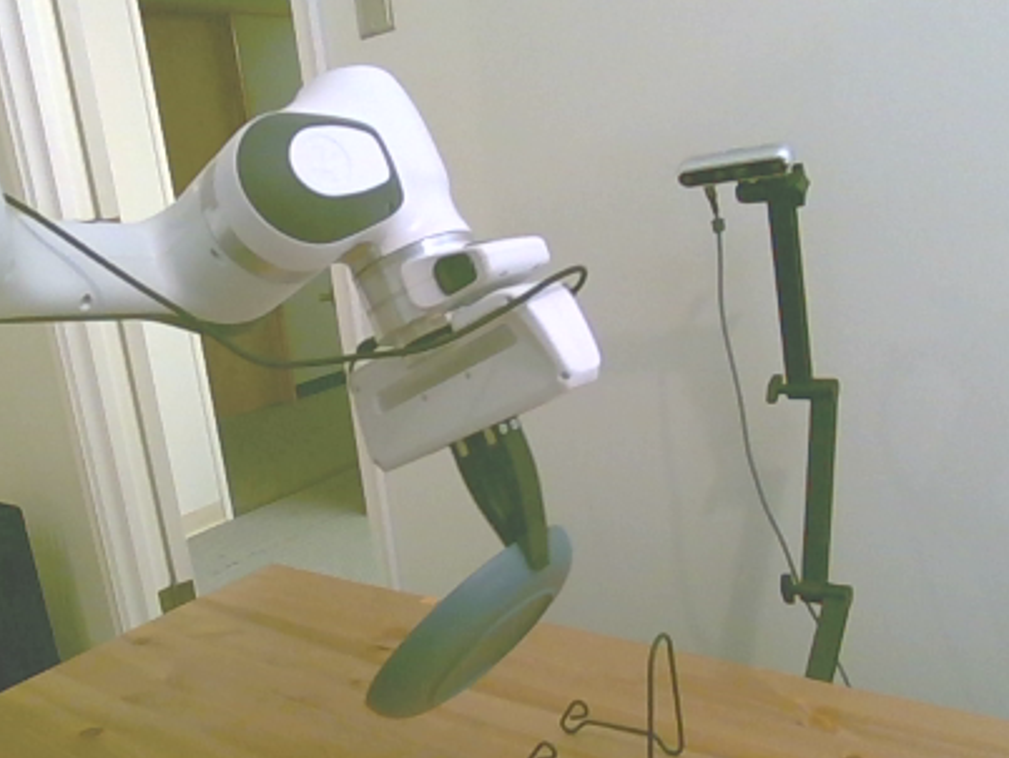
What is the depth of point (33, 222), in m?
0.58
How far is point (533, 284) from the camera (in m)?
0.59
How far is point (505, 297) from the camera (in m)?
0.59
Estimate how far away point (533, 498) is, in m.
0.65
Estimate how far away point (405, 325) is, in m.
0.63
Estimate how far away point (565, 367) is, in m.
0.58
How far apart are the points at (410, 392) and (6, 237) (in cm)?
28.5
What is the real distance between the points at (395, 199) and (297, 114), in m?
0.08
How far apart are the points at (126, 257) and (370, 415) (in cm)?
20.0
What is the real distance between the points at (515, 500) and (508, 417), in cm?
5.5
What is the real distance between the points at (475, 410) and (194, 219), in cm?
21.3
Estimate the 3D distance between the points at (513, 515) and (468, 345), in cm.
11.7
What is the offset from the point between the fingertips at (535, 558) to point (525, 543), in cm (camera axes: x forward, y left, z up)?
-1.2, 0.8, 1.1
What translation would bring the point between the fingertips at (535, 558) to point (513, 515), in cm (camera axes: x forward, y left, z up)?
-1.1, 1.6, 2.9
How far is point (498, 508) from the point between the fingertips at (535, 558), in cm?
4.3
